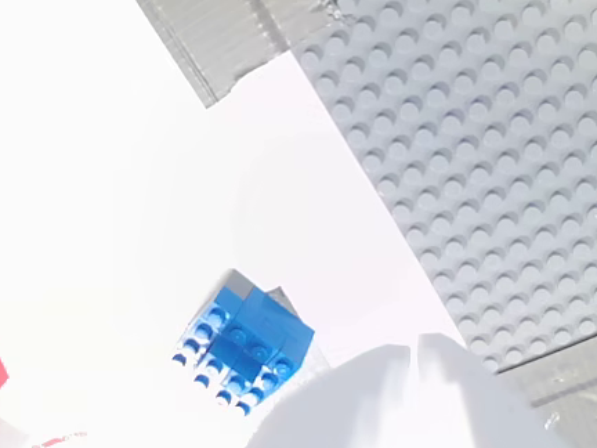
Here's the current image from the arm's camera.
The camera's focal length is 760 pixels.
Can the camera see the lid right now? No
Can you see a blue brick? Yes
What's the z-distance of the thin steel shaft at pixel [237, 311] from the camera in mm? Not in this picture
